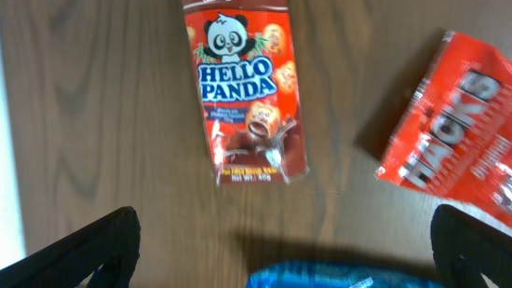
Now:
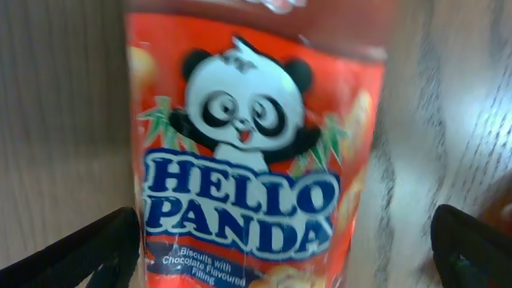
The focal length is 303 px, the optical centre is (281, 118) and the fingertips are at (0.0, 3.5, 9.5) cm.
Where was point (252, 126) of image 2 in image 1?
[231, 44]
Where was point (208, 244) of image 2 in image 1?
[227, 103]
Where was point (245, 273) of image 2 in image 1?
[243, 111]
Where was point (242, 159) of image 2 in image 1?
[231, 59]
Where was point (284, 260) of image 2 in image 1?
[255, 99]
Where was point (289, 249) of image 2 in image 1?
[256, 93]
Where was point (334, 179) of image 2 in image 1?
[266, 59]
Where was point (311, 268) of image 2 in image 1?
[268, 102]
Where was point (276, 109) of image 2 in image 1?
[237, 35]
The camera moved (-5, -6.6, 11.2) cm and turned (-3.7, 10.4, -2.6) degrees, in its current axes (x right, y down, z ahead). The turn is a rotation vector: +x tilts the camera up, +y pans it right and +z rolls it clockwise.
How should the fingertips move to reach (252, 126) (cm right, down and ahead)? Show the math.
In image 1: (231, 44)
Lens distortion: small
Corrected for the turn = (231, 44) rotated by (3.7, -10.4, 2.6) degrees = (175, 15)
Parallax in y = 15 - 126 = -111 px
Pixels from centre = 15 - 118 = -103 px
Depth = (focal length * move down - pixels from centre * move ahead) / parallax = (303 * (-6.6) - (-103) * 11.2) / (-111) = (-1999.8 - (-1153.6)) / (-111) = -846.2 / (-111) = 7.6 cm
Right of the camera = (x - centre x) * depth / focal length = (252 - 281) * 7.6 / 303 = -0.7 cm
Down from the camera = (y - centre y) * depth / focal length = (126 - 118) * 7.6 / 303 = 0.2 cm
Offset = (right, down, depth) - fingertips = (-0.7, 0.2, 7.6) - (0.0, 3.5, 9.5) = (-0.7, -3.3, -1.9) cm
Between the fingers? no
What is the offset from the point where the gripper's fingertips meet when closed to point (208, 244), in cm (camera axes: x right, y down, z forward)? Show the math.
In image 1: (227, 103)
Lens distortion: small
Corrected for the turn = (227, 103) rotated by (3.7, -10.4, 2.6) degrees = (168, 78)
Parallax in y = 78 - 244 = -166 px
Pixels from centre = 78 - 118 = -40 px
Depth = (focal length * move down - pixels from centre * move ahead) / parallax = (303 * (-6.6) - (-40) * 11.2) / (-166) = (-1999.8 - (-448)) / (-166) = -1551.8 / (-166) = 9.3 cm
Right of the camera = (x - centre x) * depth / focal length = (208 - 281) * 9.3 / 303 = -2.2 cm
Down from the camera = (y - centre y) * depth / focal length = (244 - 118) * 9.3 / 303 = 3.9 cm
Offset = (right, down, depth) - fingertips = (-2.2, 3.9, 9.3) - (0.0, 3.5, 9.5) = (-2.2, 0.4, -0.2) cm
Between the fingers? maybe
